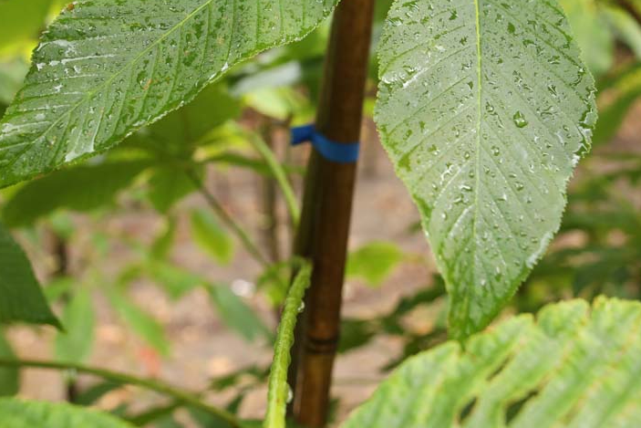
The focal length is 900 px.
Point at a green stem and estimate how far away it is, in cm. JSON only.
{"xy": [63, 366], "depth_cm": 37.6}
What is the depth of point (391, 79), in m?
0.244
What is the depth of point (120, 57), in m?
0.246
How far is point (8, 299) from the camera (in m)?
0.348
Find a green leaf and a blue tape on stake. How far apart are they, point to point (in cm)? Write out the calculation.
Green leaf: pixel (187, 19), depth ~ 25.2 cm
Blue tape on stake: pixel (325, 144), depth ~ 34.9 cm
Offset across the image ~ 5.6 cm
Depth offset = 34.9 - 25.2 = 9.7 cm
Straight-line distance = sqrt(offset across the image**2 + depth offset**2) = sqrt(5.6**2 + 9.7**2) = 11.2 cm
